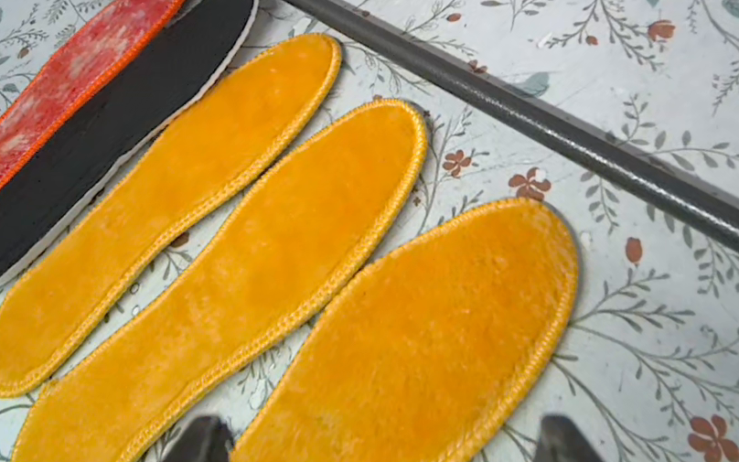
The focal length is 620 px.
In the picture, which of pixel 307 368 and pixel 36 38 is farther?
pixel 36 38

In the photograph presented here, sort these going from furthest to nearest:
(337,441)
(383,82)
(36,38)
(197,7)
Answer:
(36,38)
(197,7)
(383,82)
(337,441)

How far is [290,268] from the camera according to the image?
28.6 cm

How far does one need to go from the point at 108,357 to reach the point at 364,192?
5.52 inches

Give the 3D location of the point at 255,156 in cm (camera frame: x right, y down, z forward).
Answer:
(-6.0, -3.8, 32.2)

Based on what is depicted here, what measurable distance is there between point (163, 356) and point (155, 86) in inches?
6.46

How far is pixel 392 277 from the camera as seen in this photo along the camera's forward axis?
0.268 m

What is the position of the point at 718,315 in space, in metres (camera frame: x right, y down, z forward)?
(0.123, 0.026, 0.223)

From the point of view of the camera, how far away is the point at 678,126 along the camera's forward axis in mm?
253

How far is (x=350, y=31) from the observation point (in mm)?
325

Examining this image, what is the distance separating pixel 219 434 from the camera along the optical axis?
0.099 m

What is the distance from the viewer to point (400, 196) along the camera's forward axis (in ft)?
0.921

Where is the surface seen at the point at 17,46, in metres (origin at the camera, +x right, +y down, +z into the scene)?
(-0.282, -0.139, 0.478)

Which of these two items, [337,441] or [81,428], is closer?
[337,441]

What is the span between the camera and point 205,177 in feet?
1.079

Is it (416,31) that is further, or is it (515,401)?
(416,31)

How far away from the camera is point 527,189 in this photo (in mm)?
269

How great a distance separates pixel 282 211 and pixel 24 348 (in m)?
0.148

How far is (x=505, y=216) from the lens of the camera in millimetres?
259

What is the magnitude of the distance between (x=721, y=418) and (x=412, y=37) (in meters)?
0.214

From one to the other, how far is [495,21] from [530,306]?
5.79 inches

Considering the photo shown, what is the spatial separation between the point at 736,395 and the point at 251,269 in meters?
0.196

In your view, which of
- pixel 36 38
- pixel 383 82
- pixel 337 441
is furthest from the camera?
pixel 36 38
